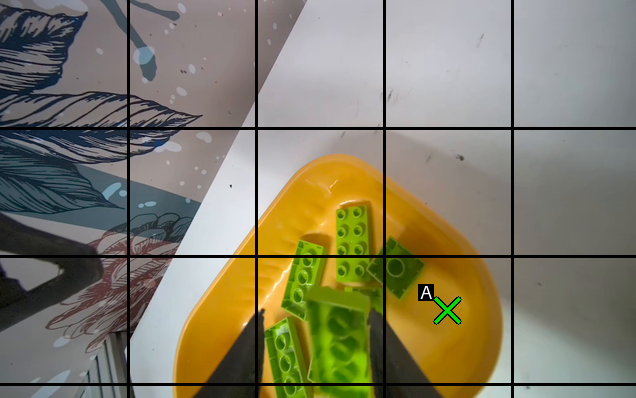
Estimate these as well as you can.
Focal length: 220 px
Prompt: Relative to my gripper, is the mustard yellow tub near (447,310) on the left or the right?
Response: right

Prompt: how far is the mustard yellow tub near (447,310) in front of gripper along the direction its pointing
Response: roughly 1.7 in

